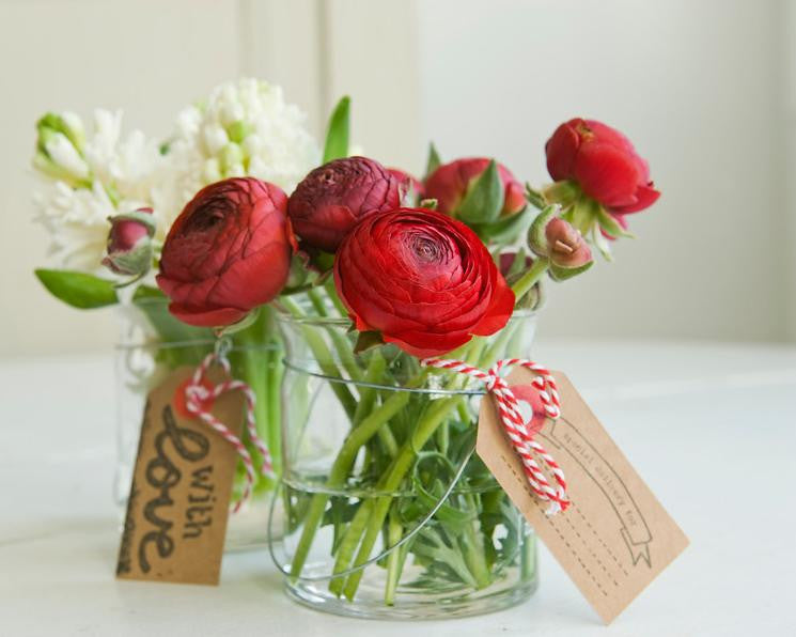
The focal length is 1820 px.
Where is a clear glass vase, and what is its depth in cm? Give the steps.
Pixel: (393, 481)
Edges: (316, 304), (442, 616)
Span in the image = sqrt((442 - 316)^2 + (616 - 304)^2) = 336 px
Actual span ≈ 11.2 cm
Depth = focal length * actual span / span in the image = 1820 * 11.2 / 336 = 60.7 cm
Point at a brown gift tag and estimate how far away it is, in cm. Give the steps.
Pixel: (598, 507)
Edges: (506, 378), (645, 586)
Span in the image = sqrt((645 - 506)^2 + (586 - 378)^2) = 250 px
Actual span ≈ 8.2 cm
Depth = focal length * actual span / span in the image = 1820 * 8.2 / 250 = 59.7 cm
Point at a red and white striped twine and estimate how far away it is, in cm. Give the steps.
Pixel: (519, 423)
Edges: (459, 360), (568, 505)
Span in the image = sqrt((568 - 459)^2 + (505 - 360)^2) = 181 px
Actual span ≈ 5.8 cm
Depth = focal length * actual span / span in the image = 1820 * 5.8 / 181 = 58.3 cm
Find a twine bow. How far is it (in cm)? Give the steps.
Pixel: (202, 410)
Edges: (202, 361), (253, 483)
Span in the image = sqrt((253 - 202)^2 + (483 - 361)^2) = 132 px
Actual span ≈ 5.0 cm
Depth = focal length * actual span / span in the image = 1820 * 5.0 / 132 = 68.9 cm
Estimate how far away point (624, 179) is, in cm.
59.0
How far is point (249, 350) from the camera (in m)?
0.694
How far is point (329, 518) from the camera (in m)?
0.608
